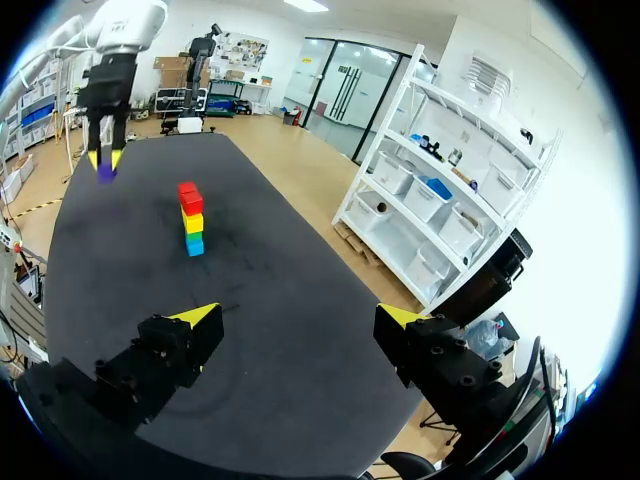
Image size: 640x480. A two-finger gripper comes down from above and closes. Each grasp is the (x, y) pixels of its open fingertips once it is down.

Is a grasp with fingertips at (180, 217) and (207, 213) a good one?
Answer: Yes

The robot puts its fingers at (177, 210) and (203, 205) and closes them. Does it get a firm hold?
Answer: Yes

